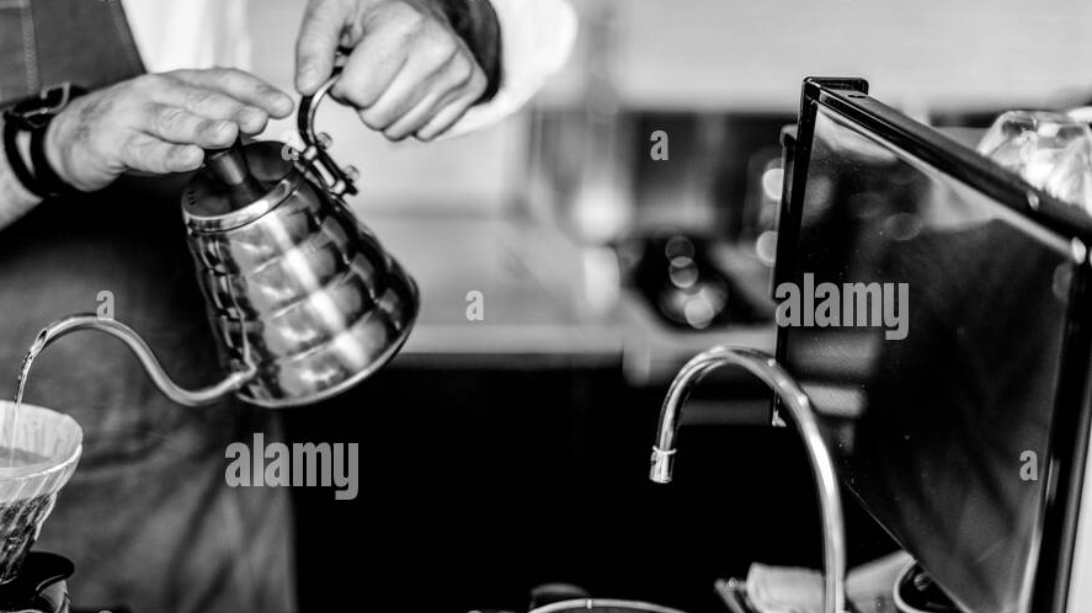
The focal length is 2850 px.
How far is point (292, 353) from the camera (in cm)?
160.3
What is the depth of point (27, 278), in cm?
211.7
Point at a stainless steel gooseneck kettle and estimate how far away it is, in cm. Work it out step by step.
Pixel: (280, 276)
Edge pixels: (254, 401), (328, 80)
Apparent span = sqrt((328 - 254)^2 + (401 - 80)^2) = 329 px
Real span: about 18.3 cm
Distance = focal length * real span / apparent span = 2850 * 18.3 / 329 = 158.5 cm
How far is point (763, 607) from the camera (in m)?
1.735
